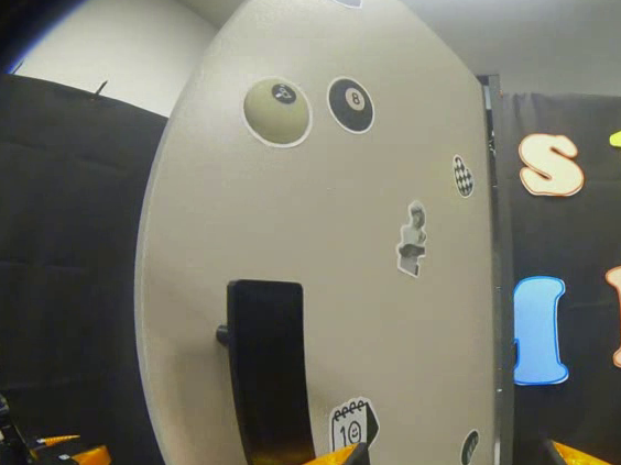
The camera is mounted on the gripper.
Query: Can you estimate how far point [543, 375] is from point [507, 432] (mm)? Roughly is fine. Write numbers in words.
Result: Four hundred ten millimetres.
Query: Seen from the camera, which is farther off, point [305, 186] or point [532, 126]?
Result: Point [532, 126].
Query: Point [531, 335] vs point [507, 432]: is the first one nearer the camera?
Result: No.
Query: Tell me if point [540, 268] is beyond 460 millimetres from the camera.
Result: Yes.
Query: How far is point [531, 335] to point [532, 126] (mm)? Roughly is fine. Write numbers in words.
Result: Six hundred forty-eight millimetres.
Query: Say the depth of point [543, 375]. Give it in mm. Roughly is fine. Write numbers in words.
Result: Five hundred eighty millimetres.
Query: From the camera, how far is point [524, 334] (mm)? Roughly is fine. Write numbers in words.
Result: Six hundred thirty-four millimetres.
